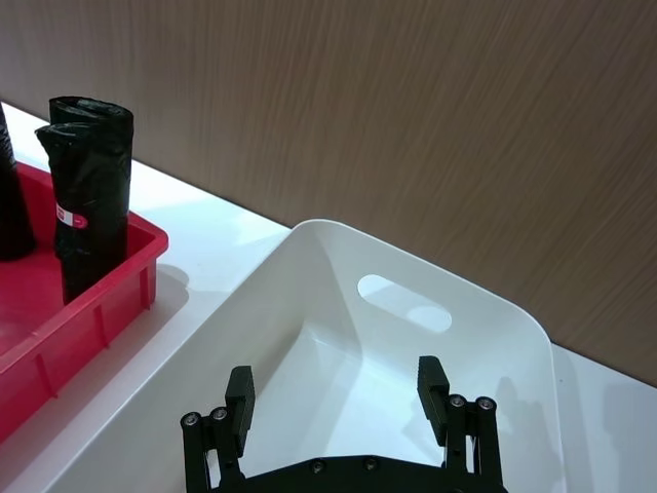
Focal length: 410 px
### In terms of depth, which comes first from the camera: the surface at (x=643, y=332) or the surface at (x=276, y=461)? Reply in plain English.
Going with the surface at (x=276, y=461).

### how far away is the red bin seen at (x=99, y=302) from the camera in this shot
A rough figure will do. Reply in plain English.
26 centimetres, roughly.

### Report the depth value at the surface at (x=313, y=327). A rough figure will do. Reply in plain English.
The camera is 37 centimetres from the surface at (x=313, y=327).

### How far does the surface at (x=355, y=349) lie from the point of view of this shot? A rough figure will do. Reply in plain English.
36 centimetres.

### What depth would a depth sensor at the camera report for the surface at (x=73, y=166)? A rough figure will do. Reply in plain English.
It's about 25 centimetres away.

